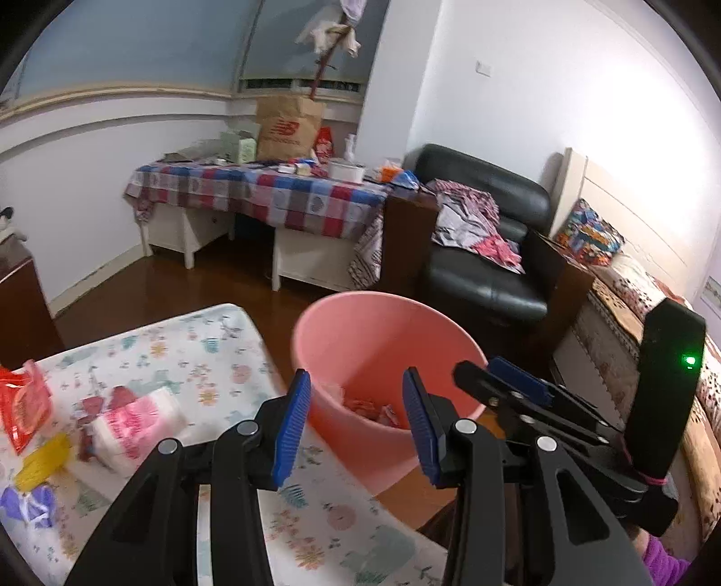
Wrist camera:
[INFO] the spot at pixel (358,419) depth (from camera): 0.202 m.
[INFO] the spot at pixel (371,159) depth (from camera): 1.352 m.
[INFO] the spot at pixel (238,269) depth (from camera): 1.323 m.
